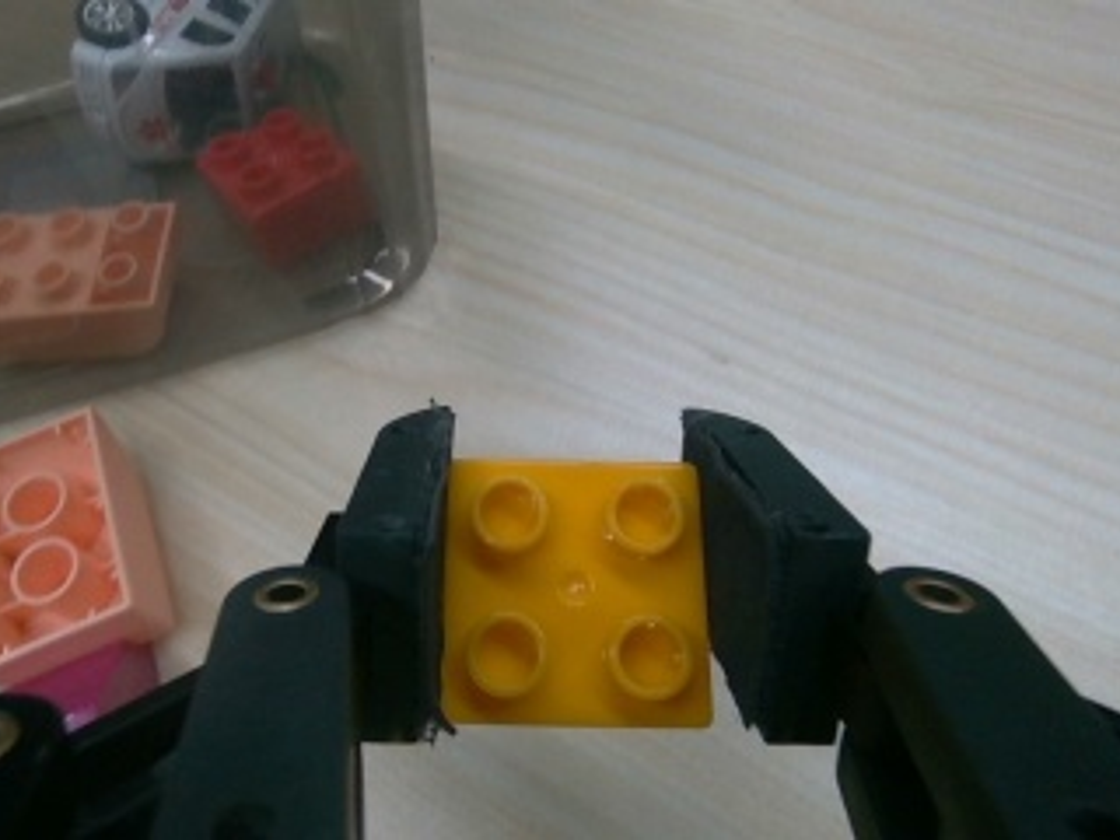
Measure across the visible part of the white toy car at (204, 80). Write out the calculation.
Real size ~ 5.3 cm
Endpoints: (75, 80), (281, 80)
Apparent size = 281 - 75 = 206 px
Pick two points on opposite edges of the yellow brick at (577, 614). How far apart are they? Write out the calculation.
Real size ~ 3.0 cm
Endpoints: (577, 463), (577, 722)
Apparent size = 722 - 463 = 259 px
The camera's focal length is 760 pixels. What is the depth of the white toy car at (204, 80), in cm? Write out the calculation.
Depth = focal length * real size / apparent size = 760 * 5.3 / 206 = 19.6 cm
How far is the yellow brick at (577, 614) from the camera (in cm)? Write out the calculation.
Depth = focal length * real size / apparent size = 760 * 3.0 / 259 = 8.8 cm
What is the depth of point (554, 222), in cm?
21.1
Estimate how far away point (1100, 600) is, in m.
0.154
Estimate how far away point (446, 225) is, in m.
0.213
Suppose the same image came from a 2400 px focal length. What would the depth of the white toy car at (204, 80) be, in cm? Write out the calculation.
Depth = focal length * real size / apparent size = 2400 * 5.3 / 206 = 61.7 cm
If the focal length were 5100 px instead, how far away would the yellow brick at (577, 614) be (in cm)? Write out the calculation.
Depth = focal length * real size / apparent size = 5100 * 3.0 / 259 = 59.1 cm
